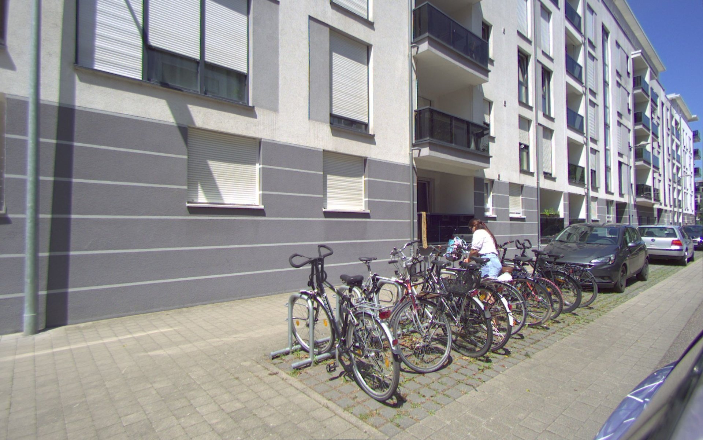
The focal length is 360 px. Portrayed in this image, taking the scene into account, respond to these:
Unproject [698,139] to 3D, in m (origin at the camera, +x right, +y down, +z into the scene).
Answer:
(57.55, -11.95, 59.46)

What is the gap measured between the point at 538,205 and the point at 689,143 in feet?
176

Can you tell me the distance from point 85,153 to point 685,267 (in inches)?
670

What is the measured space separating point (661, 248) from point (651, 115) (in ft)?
81.5

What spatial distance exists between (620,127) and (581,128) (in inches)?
348

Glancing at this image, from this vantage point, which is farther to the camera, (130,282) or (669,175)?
(669,175)

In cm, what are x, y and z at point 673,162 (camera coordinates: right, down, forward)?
(3750, -585, 4170)

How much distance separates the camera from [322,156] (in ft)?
26.8

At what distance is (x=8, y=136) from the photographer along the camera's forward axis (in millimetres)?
4755

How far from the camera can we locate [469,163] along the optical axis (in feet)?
38.2

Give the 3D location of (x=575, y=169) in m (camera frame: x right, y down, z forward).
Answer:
(13.29, -2.61, 21.15)

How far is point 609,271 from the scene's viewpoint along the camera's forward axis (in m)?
7.59

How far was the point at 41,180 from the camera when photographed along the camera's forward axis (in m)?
4.98

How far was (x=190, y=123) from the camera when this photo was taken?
6.31 m

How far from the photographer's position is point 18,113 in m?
4.82

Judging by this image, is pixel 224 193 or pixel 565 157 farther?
pixel 565 157

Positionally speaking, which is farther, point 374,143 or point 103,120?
point 374,143

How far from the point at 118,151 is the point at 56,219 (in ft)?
4.05

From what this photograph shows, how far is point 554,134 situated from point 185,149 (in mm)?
17481

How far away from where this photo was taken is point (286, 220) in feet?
24.7

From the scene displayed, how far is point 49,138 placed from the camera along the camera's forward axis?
5.05 metres

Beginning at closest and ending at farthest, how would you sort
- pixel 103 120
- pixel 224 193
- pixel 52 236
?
pixel 52 236 < pixel 103 120 < pixel 224 193

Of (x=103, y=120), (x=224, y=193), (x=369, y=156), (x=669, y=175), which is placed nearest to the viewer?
(x=103, y=120)
